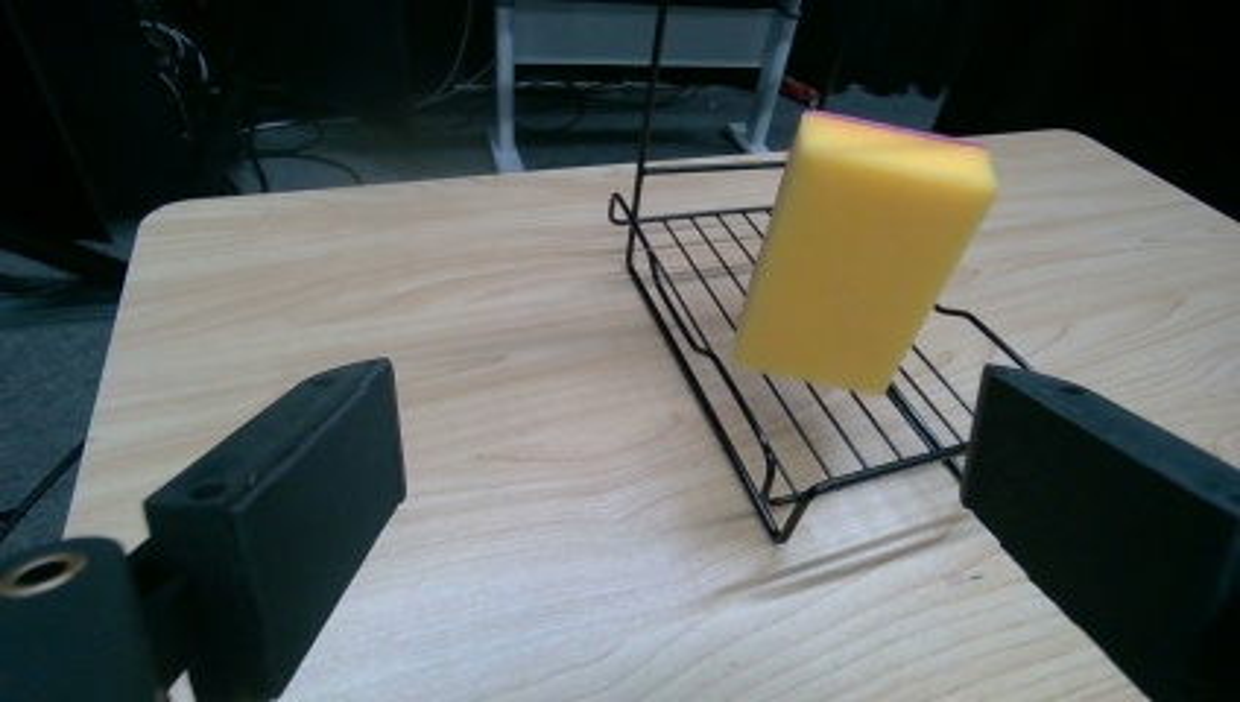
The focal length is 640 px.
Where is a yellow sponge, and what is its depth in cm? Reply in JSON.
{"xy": [890, 188], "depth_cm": 21.9}
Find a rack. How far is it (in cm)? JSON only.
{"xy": [814, 440], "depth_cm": 31.2}
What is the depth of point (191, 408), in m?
0.284
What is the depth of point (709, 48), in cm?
164.3
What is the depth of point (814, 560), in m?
0.267
